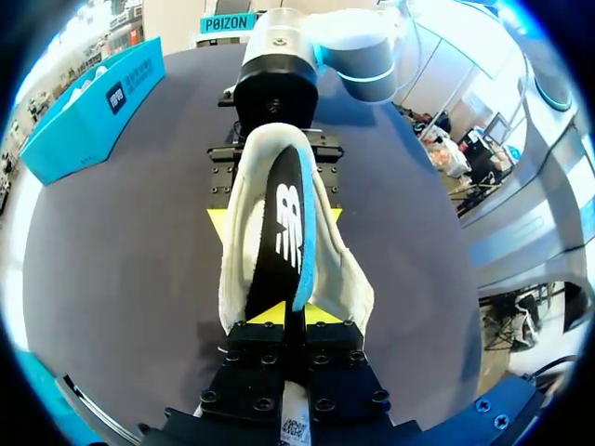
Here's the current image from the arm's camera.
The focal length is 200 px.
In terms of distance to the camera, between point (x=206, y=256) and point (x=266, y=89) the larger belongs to point (x=206, y=256).
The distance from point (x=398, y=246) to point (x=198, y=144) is 315mm.
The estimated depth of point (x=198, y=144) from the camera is 246mm.
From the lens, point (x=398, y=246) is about 233mm away.
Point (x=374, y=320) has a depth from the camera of 189mm.
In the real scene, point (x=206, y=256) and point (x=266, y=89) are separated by 165mm, point to point.
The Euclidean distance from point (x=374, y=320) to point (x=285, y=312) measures 144mm.
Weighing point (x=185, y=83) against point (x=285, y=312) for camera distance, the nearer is point (x=285, y=312).
